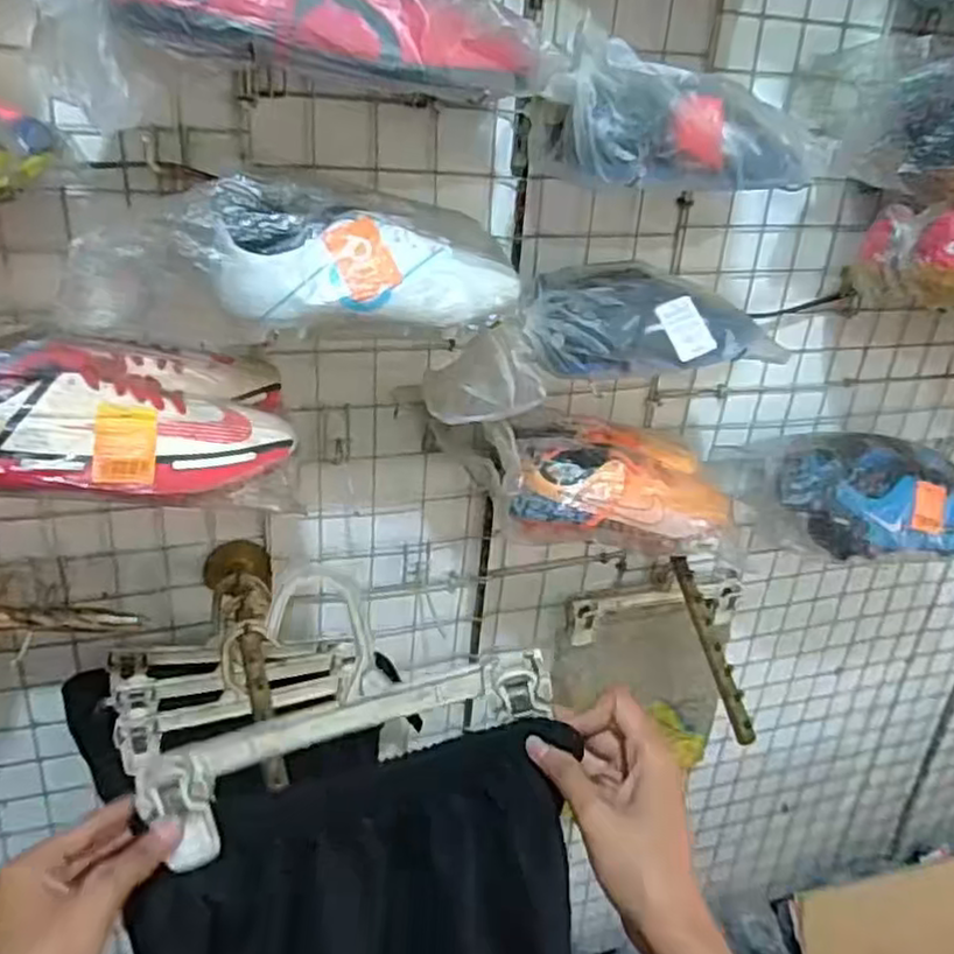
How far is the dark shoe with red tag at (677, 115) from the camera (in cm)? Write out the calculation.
Opposite edges: (546, 80), (807, 187)
Physical size: about 23.0 cm
Apparent size = sqrt((807 - 546)^2 + (187 - 80)^2) = 282 px
Focal length: about 770 px
Depth = focal length * physical size / apparent size = 770 * 23.0 / 282 = 62.8 cm
